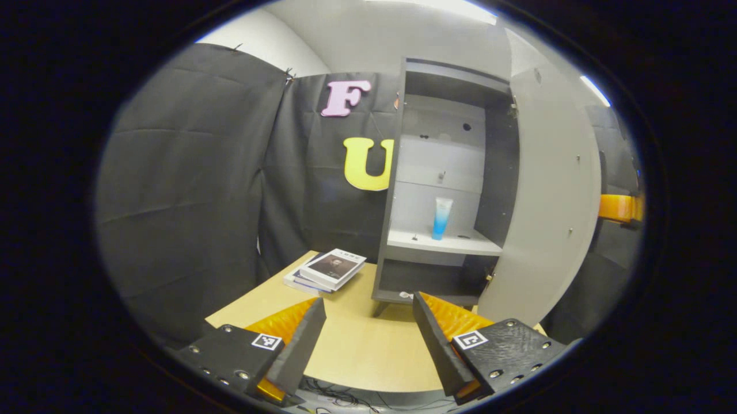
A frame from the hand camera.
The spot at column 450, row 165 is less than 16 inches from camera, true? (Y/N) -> N
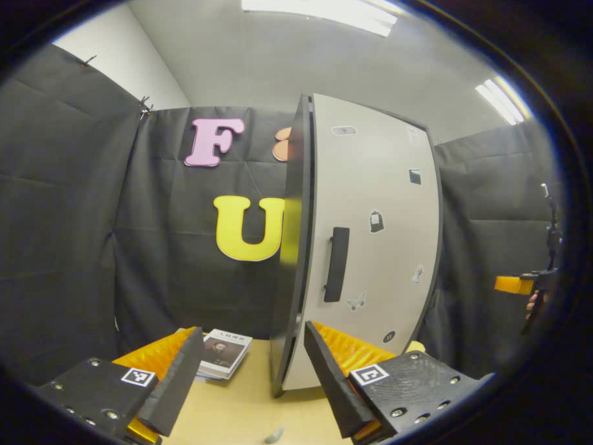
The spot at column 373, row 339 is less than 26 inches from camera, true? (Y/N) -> Y
